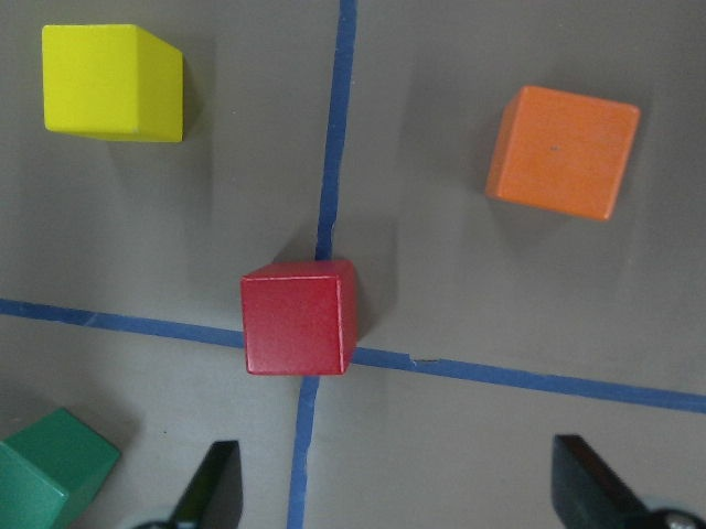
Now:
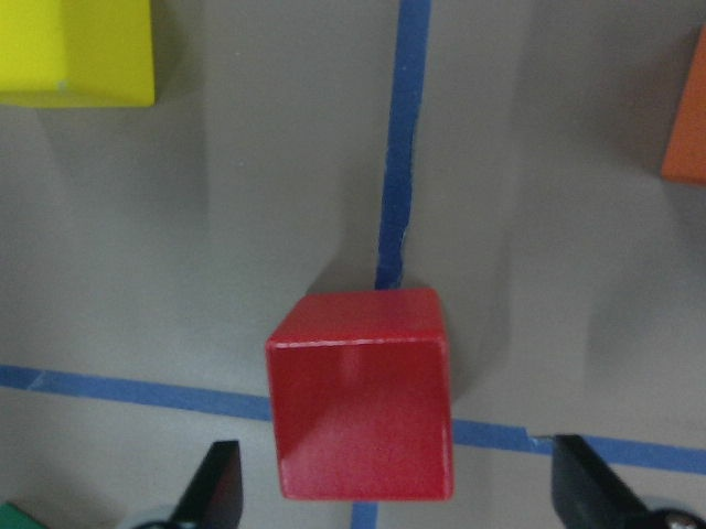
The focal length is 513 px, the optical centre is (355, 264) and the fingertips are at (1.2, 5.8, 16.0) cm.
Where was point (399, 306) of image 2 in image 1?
[326, 266]
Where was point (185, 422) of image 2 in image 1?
[189, 349]
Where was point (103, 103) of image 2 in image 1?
[149, 139]
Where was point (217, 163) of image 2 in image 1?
[219, 179]
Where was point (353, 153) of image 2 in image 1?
[303, 175]
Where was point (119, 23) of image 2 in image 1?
[165, 95]
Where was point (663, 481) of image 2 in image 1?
[497, 392]
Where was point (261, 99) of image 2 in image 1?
[248, 141]
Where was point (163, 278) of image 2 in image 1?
[181, 252]
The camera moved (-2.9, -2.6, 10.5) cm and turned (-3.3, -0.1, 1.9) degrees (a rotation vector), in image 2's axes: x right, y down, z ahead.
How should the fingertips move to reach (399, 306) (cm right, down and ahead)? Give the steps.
In image 1: (326, 266)
Lens distortion: small
With the camera's turn undone = (326, 266) rotated by (3.3, 0.1, -1.9) degrees = (326, 237)
Shift in x = 326 - 399 = -73 px
Pixels from centre = 326 - 355 = -29 px
Depth = (focal length * move right - pixels from centre * move ahead) / shift = (513 * (-2.9) - (-29) * 10.5) / (-73) = (-1487.7 - (-304.5)) / (-73) = -1183.2 / (-73) = 16.2 cm
Right of the camera = (x - centre x) * depth / focal length = (399 - 355) * 16.2 / 513 = 1.4 cm
Down from the camera = (y - centre y) * depth / focal length = (306 - 264) * 16.2 / 513 = 1.3 cm
Offset = (right, down, depth) - fingertips = (1.4, 1.3, 16.2) - (1.2, 5.8, 16.0) = (0.2, -4.5, 0.2) cm
Between the fingers? no
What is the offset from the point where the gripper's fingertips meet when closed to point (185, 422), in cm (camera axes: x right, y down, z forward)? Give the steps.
In image 1: (189, 349)
Lens distortion: small
With the camera's turn undone = (189, 349) rotated by (3.3, 0.1, -1.9) degrees = (194, 324)
Shift in y = 324 - 422 = -98 px
Pixels from centre = 324 - 264 = 60 px
Depth = (focal length * move down - pixels from centre * move ahead) / shift = (513 * (-2.6) - 60 * 10.5) / (-98) = (-1333.8 - 630) / (-98) = -1963.8 / (-98) = 20.0 cm
Right of the camera = (x - centre x) * depth / focal length = (185 - 355) * 20.0 / 513 = -6.6 cm
Down from the camera = (y - centre y) * depth / focal length = (422 - 264) * 20.0 / 513 = 6.2 cm
Offset = (right, down, depth) - fingertips = (-6.6, 6.2, 20.0) - (1.2, 5.8, 16.0) = (-7.8, 0.4, 4.0) cm
Between the fingers? no
